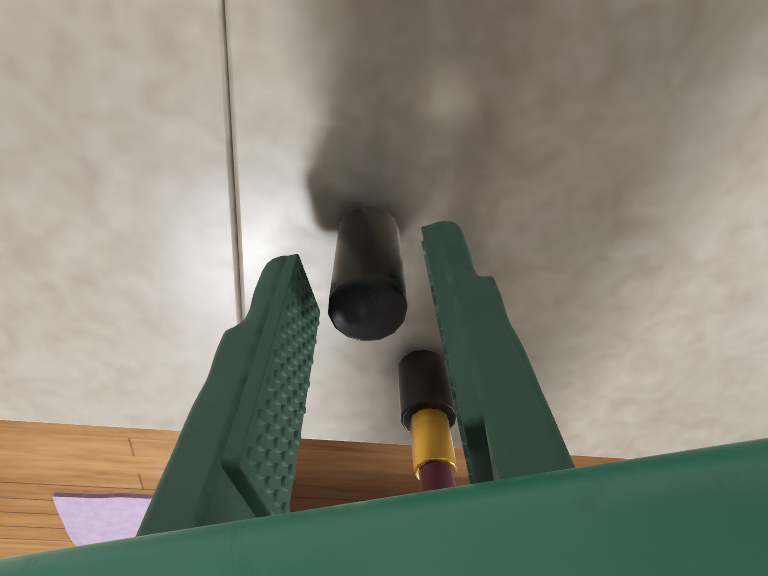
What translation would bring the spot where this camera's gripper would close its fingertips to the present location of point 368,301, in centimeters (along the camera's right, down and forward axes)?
(0.1, 1.5, -2.9)

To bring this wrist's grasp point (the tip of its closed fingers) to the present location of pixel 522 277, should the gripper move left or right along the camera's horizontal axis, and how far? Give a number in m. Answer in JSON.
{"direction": "right", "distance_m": 0.056}

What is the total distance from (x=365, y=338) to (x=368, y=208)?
0.047m

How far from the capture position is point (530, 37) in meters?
0.125

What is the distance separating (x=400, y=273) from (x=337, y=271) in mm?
17

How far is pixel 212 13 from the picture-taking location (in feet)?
0.395

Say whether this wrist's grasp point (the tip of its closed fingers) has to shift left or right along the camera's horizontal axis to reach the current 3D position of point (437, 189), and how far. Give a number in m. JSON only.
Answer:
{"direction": "right", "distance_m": 0.023}

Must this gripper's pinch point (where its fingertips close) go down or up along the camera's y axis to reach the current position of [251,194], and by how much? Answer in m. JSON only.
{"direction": "up", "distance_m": 0.019}

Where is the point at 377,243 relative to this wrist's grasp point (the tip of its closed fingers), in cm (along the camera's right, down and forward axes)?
(0.3, -0.1, -1.6)

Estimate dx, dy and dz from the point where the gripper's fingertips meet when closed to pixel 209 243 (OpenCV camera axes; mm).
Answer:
(-55, -4, 12)

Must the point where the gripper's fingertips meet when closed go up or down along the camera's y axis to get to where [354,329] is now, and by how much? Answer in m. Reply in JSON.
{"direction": "down", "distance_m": 0.023}

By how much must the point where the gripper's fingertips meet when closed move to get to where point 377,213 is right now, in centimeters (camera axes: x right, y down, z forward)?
(0.3, -1.2, 0.1)

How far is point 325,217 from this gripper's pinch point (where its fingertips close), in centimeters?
2.0

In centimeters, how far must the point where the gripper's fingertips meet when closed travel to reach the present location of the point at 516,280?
6.0

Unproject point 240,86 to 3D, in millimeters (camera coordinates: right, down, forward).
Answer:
(-41, -58, 130)

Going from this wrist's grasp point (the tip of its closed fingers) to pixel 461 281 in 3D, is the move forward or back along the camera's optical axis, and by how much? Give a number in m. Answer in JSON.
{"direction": "back", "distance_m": 0.047}

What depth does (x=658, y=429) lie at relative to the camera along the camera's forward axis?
0.218 metres

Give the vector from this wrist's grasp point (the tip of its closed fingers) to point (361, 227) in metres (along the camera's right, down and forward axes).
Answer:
(-0.002, -0.007, -0.008)

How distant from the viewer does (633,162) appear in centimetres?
14.5

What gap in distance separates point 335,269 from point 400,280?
0.062ft
